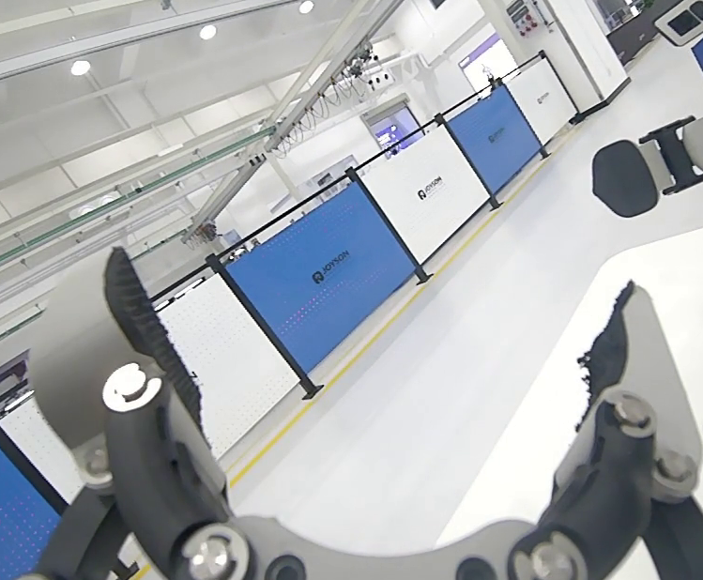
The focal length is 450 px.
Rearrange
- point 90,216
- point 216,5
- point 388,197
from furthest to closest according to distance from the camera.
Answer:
point 90,216 → point 216,5 → point 388,197

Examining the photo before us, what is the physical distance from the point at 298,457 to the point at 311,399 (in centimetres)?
64.0

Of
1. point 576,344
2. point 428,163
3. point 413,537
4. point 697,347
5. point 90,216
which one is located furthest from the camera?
point 90,216

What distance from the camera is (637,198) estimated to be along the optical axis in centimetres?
32.6

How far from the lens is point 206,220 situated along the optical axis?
23.611ft

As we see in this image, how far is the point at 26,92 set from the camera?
16.809 feet

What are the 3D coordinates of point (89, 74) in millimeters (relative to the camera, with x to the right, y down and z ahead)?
(-3221, -2638, 5453)

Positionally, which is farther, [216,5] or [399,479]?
[216,5]

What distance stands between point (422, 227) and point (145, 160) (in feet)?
16.101

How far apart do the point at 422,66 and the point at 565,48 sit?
239.6cm

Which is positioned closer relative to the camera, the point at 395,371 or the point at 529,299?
the point at 529,299

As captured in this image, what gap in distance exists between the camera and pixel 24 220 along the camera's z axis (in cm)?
670.8

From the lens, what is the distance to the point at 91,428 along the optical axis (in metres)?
0.091

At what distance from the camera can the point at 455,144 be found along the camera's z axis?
445.7cm

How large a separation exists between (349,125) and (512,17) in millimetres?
2839

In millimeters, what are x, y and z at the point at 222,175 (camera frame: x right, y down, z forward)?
(-2064, -1846, 7252)

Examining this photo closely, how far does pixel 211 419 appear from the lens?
272.8cm

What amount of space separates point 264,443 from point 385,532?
1490mm

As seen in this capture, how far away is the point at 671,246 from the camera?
27.81 inches

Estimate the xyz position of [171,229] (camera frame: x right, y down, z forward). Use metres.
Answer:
(-2.830, -0.954, 7.188)

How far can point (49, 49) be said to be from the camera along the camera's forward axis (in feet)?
14.586

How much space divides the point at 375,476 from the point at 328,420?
774 millimetres

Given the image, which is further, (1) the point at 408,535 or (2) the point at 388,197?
(2) the point at 388,197
